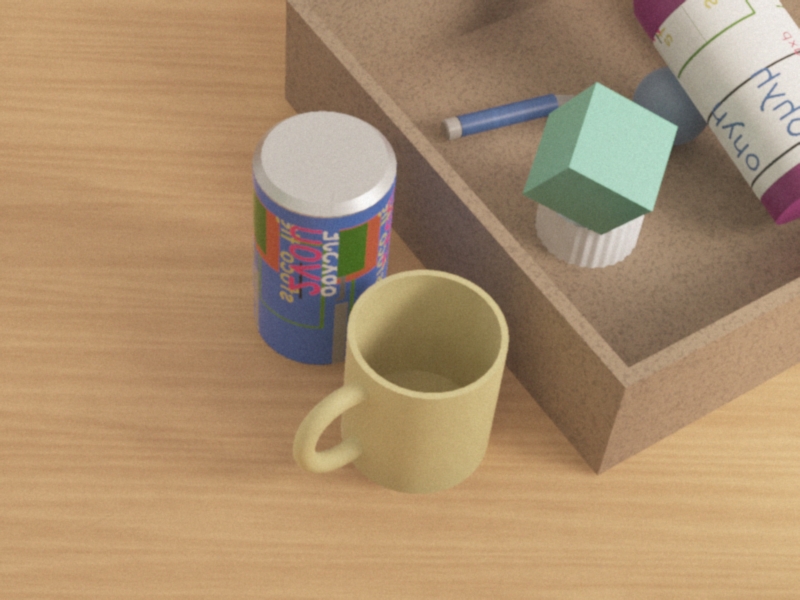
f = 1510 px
the mug major axis length: 0.106 metres
the can width (real): 0.064 metres
width (the mug): 0.071 metres
